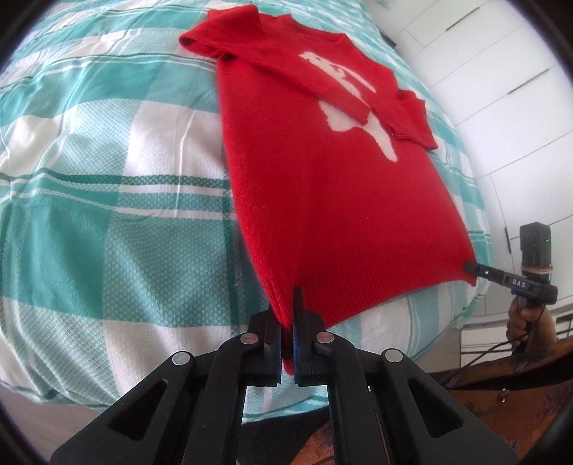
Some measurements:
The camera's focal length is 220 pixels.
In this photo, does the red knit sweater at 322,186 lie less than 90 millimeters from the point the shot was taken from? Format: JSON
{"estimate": false}

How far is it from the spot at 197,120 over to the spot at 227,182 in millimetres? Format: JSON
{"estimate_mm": 65}

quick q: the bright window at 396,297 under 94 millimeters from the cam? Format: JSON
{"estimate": null}

